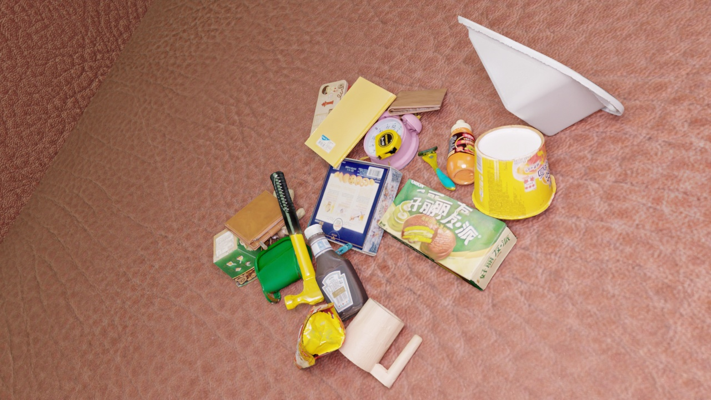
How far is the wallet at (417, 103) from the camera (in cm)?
110.7
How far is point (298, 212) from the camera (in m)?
1.189
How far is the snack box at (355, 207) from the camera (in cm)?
108.5
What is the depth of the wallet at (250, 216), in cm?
115.5
